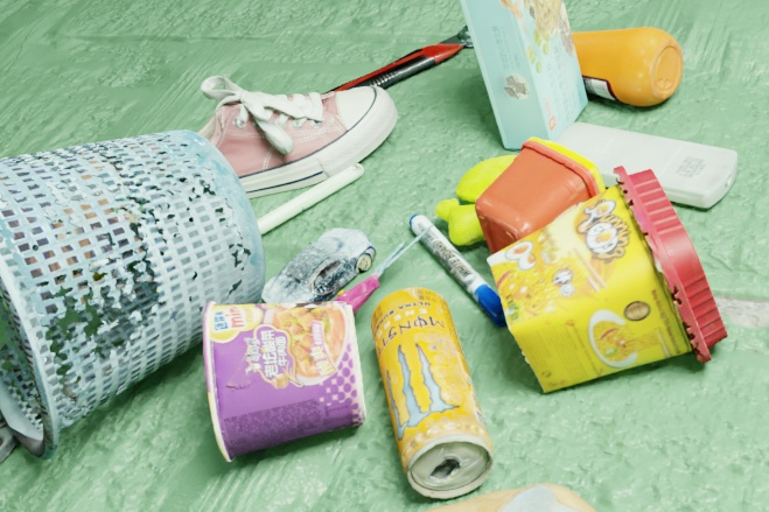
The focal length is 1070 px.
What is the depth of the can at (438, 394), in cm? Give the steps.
Edges: (405, 289), (457, 497)
True size across the line of sight ~ 14.3 cm
Size in the image = sqrt((457 - 405)**2 + (497 - 289)**2) = 214 px
Depth = focal length * true size / size in the image = 1070 * 14.3 / 214 = 71.5 cm
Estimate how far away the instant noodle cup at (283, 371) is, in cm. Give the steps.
Edges: (205, 379), (361, 379)
True size across the line of sight ~ 10.6 cm
Size in the image = 361 - 205 = 156 px
Depth = focal length * true size / size in the image = 1070 * 10.6 / 156 = 72.7 cm
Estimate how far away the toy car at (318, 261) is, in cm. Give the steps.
Edges: (270, 303), (362, 231)
True size across the line of sight ~ 9.3 cm
Size in the image = sqrt((362 - 270)**2 + (303 - 231)**2) = 117 px
Depth = focal length * true size / size in the image = 1070 * 9.3 / 117 = 85.1 cm
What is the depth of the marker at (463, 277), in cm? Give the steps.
Edges: (411, 217), (505, 321)
True size across the line of sight ~ 10.8 cm
Size in the image = sqrt((505 - 411)**2 + (321 - 217)**2) = 140 px
Depth = focal length * true size / size in the image = 1070 * 10.8 / 140 = 82.5 cm
